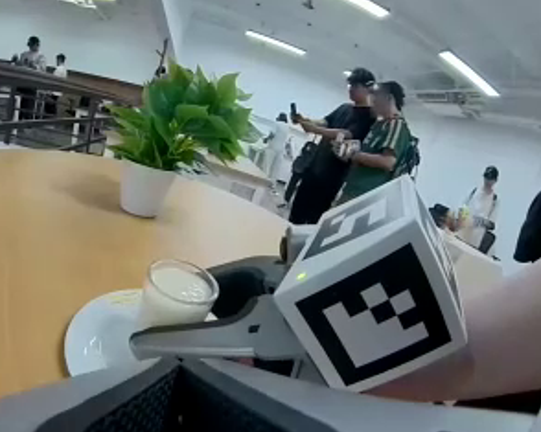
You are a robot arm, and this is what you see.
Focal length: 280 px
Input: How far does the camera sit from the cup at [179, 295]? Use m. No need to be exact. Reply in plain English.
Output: 0.2m or so.
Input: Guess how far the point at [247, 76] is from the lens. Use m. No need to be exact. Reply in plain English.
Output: Its depth is about 5.4m.
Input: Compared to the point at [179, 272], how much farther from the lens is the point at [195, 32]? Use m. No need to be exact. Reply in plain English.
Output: Something like 4.7m.
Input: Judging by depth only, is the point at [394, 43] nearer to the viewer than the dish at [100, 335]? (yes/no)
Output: no
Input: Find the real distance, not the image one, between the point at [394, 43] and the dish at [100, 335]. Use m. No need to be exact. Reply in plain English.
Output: roughly 5.8m
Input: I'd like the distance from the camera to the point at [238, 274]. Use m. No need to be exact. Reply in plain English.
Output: Estimated at 0.2m.
